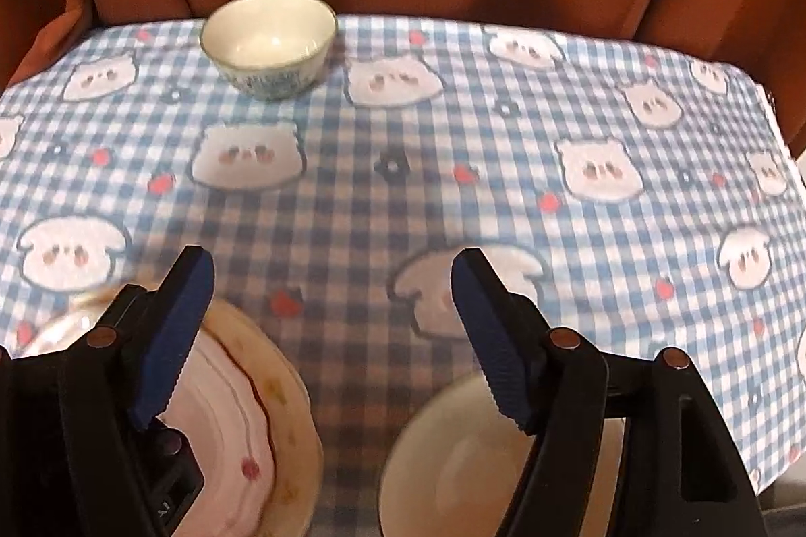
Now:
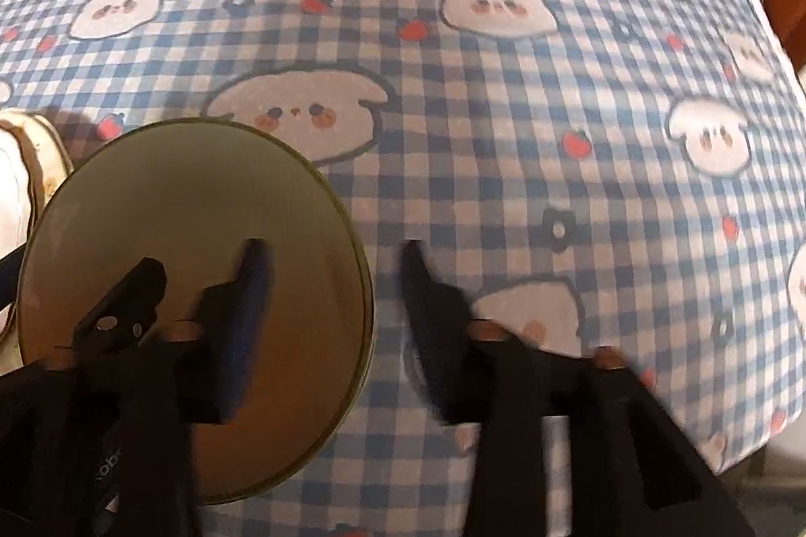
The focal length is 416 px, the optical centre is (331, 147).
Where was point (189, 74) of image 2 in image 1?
[364, 247]
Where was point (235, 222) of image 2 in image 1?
hidden
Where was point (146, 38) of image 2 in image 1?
[300, 199]
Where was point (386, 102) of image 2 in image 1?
[542, 274]
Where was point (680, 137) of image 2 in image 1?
[726, 265]
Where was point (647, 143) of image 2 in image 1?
[706, 276]
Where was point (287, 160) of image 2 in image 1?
hidden
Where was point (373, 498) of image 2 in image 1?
out of view
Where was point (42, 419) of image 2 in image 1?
on the gripper
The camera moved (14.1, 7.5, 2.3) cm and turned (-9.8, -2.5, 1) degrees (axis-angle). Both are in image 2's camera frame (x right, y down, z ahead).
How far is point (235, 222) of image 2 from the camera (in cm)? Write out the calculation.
Match in image 1: hidden, so can't triangulate
Depth ≈ 13.7 cm
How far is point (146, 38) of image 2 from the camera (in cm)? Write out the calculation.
Match in image 1: (300, 199)
Lens distortion: too large to triangulate
Depth ≈ 30.8 cm
